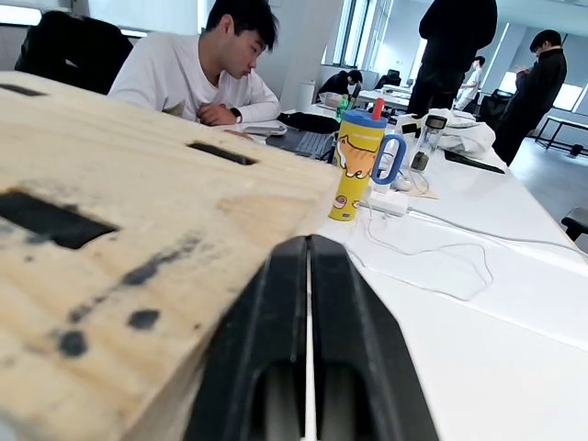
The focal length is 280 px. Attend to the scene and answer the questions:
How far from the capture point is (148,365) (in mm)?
66

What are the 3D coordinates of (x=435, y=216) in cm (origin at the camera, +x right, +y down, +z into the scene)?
(32.4, -4.0, 66.9)

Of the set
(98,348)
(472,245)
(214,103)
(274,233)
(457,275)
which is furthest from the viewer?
(214,103)

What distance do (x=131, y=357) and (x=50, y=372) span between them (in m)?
0.016

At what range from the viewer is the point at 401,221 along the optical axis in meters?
0.624

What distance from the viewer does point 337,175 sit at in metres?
0.179

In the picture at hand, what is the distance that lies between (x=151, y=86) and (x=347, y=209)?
686mm

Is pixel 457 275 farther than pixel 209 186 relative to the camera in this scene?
Yes

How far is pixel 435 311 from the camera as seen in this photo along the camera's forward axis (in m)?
0.396

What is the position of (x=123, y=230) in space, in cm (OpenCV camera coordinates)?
(-6.2, -0.1, 9.8)

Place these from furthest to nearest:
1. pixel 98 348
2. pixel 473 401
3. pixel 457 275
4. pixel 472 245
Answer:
pixel 472 245 > pixel 457 275 > pixel 473 401 > pixel 98 348

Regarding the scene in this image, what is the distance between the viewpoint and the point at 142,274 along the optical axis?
86 millimetres

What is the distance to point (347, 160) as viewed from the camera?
0.517 meters

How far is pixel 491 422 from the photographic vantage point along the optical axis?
27.5cm

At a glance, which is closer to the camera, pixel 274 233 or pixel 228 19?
pixel 274 233

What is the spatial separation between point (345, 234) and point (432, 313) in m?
0.207

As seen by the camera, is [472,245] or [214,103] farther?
[214,103]

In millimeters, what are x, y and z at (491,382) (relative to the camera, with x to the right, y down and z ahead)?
(215, 168, 313)

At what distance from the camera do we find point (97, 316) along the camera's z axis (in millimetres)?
74

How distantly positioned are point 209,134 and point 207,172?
0.234 feet

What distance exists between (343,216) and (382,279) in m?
0.182

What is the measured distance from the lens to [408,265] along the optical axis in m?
0.485
